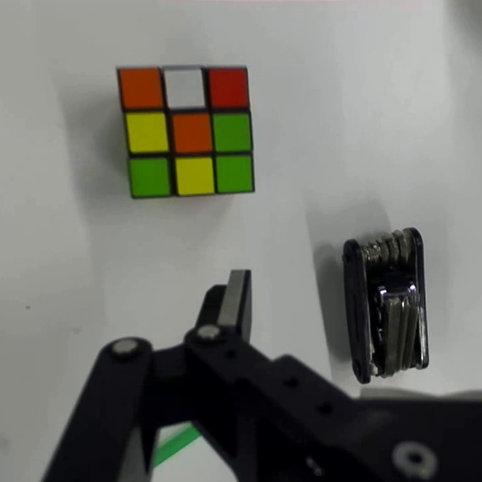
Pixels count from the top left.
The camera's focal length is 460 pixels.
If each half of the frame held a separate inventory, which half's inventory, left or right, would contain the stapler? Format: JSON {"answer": "right"}
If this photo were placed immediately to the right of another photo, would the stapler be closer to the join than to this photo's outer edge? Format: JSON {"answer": "no"}
